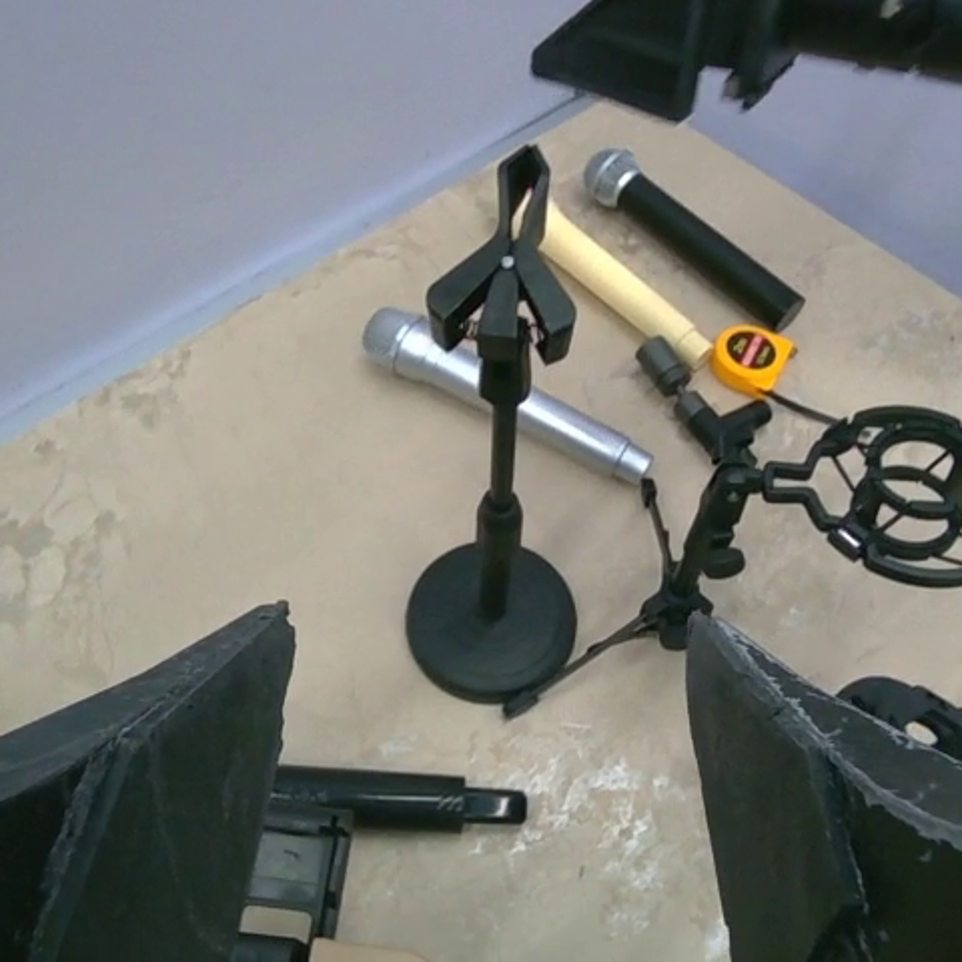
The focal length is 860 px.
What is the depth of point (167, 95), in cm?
57.1
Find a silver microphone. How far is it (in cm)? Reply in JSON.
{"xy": [401, 349], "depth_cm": 63.0}
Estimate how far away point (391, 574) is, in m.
0.576
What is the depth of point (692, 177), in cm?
82.5
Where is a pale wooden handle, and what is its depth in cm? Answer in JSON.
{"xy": [574, 251], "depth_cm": 70.9}
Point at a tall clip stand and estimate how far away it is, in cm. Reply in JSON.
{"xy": [490, 612], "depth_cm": 53.6}
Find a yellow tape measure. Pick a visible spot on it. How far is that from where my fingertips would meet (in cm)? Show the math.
Where the fingertips would meet: pixel (489, 630), depth ≈ 14.8 cm
Yellow tape measure: pixel (750, 351), depth ≈ 68.2 cm
Ahead = object depth - fingertip depth = 68.2 - 14.8 = 53.4 cm
Right of the fingertips ≈ 17.7 cm
Down from the fingertips ≈ -13.3 cm
Distance = √(ahead² + right² + down²) = √(53.4² + 17.7² + (-13.3)²) = 57.8 cm
